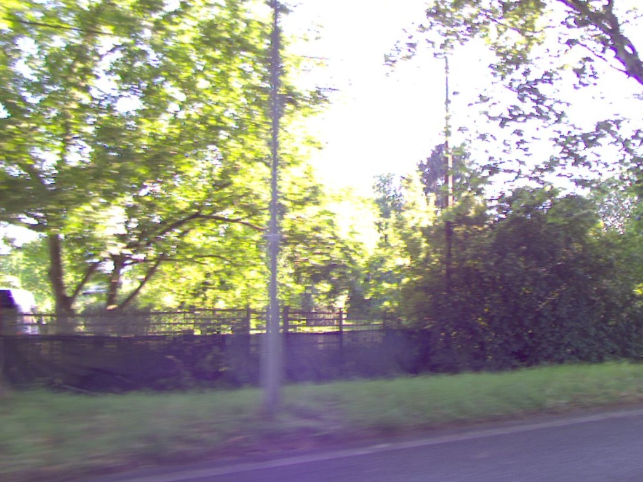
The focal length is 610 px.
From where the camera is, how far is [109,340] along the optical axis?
43.5 feet

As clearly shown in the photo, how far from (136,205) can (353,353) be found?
6533 mm

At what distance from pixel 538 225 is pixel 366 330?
526 cm

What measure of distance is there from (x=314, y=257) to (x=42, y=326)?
598 centimetres

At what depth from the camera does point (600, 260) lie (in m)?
16.9

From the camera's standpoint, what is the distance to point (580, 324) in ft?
59.2

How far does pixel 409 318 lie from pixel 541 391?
10022mm

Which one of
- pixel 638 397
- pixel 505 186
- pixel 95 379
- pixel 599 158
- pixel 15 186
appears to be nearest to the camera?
pixel 638 397

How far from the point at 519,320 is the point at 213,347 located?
8.81 m

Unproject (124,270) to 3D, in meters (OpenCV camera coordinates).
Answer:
(-6.32, 0.92, 19.60)

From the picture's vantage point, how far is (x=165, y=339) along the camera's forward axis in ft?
45.3

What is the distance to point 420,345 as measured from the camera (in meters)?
16.9

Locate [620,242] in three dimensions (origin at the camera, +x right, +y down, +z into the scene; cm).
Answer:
(895, 5, 1796)

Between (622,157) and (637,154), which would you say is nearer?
(637,154)

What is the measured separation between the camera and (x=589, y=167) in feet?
50.1

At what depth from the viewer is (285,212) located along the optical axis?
44.9ft

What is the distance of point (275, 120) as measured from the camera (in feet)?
19.8

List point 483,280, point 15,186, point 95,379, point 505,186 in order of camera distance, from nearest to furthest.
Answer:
point 15,186 → point 95,379 → point 505,186 → point 483,280

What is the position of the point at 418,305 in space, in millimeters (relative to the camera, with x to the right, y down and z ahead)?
(2824, 1813, 17489)

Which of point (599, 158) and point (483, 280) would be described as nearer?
point (599, 158)

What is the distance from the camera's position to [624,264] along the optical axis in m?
17.6

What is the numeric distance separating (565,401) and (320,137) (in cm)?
765

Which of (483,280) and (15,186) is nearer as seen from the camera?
(15,186)
